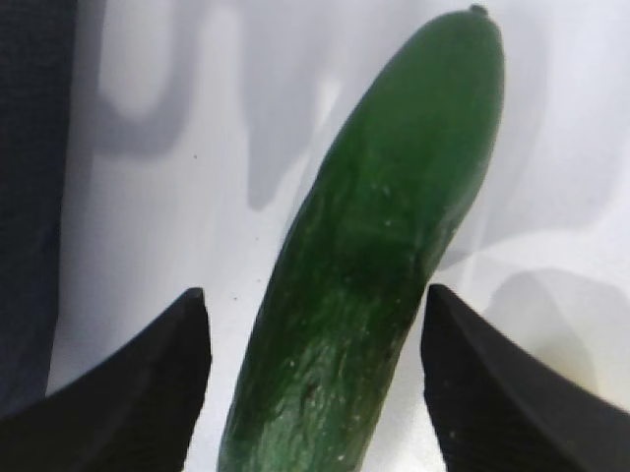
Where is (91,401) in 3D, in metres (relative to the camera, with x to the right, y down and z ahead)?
(-0.033, 0.027, 0.072)

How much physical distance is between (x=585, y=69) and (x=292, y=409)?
106 millimetres

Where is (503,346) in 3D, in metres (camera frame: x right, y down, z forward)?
(0.034, 0.024, 0.089)

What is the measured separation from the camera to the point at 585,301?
0.13 meters

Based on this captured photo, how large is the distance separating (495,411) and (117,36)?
151 mm

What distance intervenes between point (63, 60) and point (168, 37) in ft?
0.10

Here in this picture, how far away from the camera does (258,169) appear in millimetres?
151

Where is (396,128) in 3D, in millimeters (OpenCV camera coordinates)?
(17, -20, 105)

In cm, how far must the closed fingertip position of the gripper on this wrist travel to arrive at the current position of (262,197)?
4.8

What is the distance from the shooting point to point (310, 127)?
0.14m

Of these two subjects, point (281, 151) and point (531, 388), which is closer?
point (531, 388)

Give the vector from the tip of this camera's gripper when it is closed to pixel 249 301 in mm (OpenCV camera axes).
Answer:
(-22, 3, 42)

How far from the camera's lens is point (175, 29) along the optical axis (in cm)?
15.0

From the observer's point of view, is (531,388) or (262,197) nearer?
(531,388)

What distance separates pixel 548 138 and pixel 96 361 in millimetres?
178

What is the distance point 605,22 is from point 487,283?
7.1cm

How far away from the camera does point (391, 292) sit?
10.8 cm

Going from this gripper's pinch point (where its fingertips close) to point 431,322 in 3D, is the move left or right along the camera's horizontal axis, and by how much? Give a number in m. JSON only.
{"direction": "right", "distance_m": 0.027}

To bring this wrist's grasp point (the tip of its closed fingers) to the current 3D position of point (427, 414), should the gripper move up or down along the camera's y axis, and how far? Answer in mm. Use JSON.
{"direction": "down", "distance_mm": 35}

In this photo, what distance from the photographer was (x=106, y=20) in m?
0.16

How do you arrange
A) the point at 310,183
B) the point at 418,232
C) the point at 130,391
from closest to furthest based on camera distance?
1. the point at 130,391
2. the point at 418,232
3. the point at 310,183

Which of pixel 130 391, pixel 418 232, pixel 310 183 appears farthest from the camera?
pixel 310 183

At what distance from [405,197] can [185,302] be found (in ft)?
0.17

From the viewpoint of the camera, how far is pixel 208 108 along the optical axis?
0.15 meters

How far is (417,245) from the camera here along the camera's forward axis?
0.352 ft

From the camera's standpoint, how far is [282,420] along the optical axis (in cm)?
10.9

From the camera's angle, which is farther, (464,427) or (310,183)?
(310,183)
